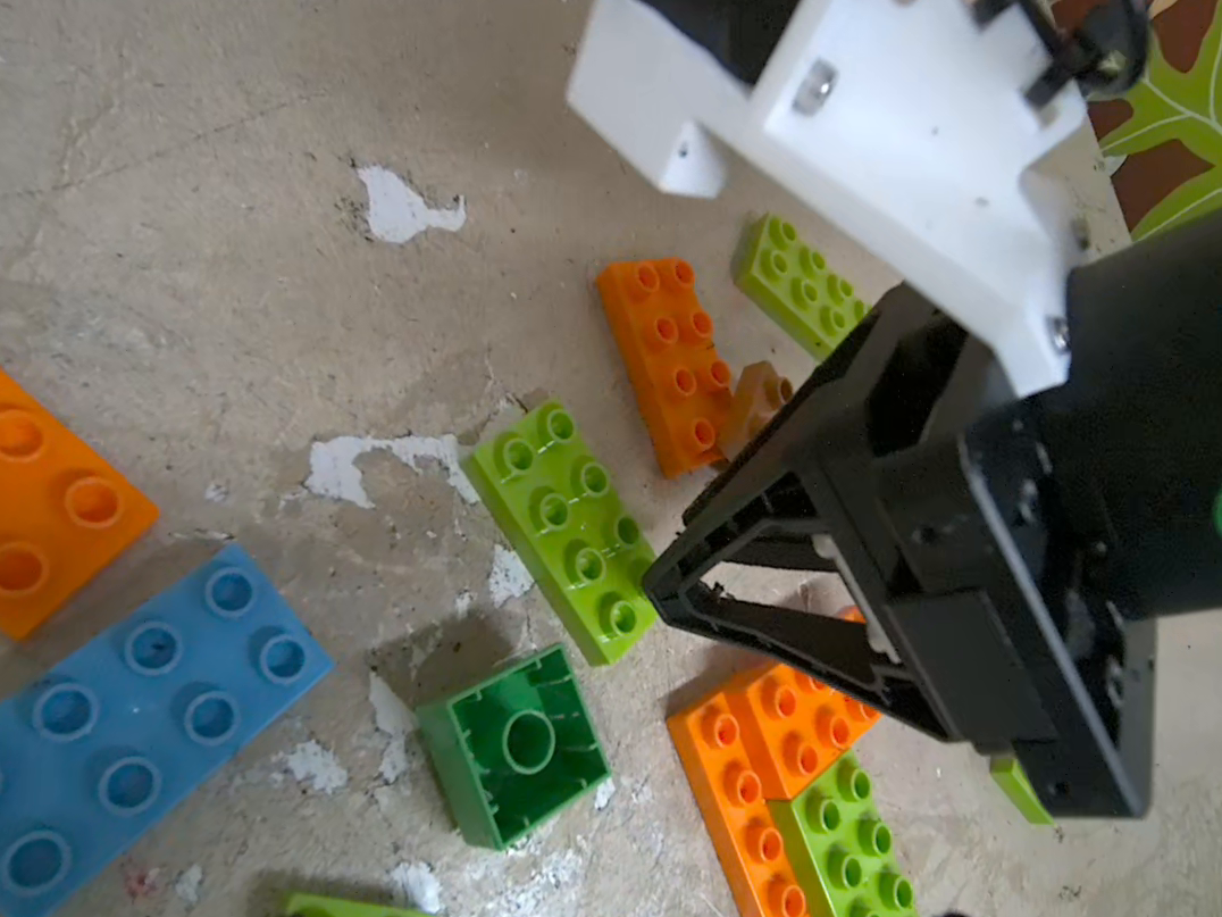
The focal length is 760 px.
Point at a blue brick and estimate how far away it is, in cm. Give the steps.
Position in the image: (41, 789)
Edges: (60, 664), (178, 802)
Span in the image = sqrt((178 - 60)**2 + (802 - 664)**2) = 182 px
True span ~ 3.1 cm
Distance = focal length * true span / span in the image = 760 * 3.1 / 182 = 12.9 cm
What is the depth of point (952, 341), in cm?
12.8
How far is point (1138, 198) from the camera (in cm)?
59.4
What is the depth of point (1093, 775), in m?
0.11
